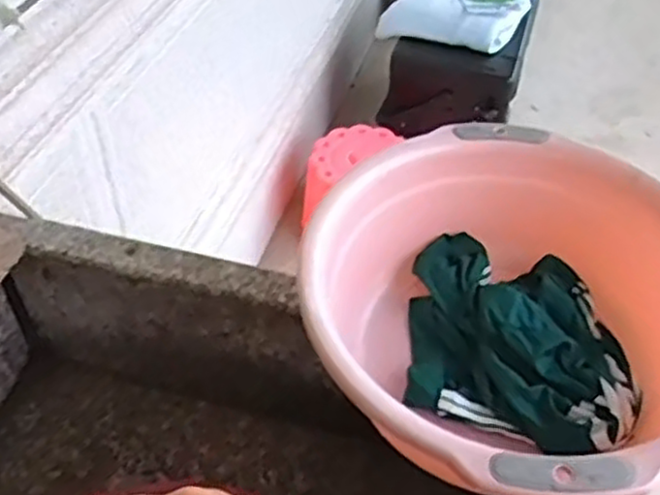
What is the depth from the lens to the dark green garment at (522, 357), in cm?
62.2
